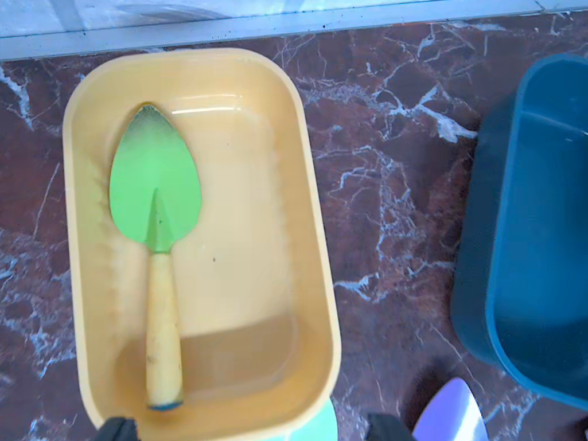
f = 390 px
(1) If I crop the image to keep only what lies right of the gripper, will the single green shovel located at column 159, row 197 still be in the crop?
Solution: No
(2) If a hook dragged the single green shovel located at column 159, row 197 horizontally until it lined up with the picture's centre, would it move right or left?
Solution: Right
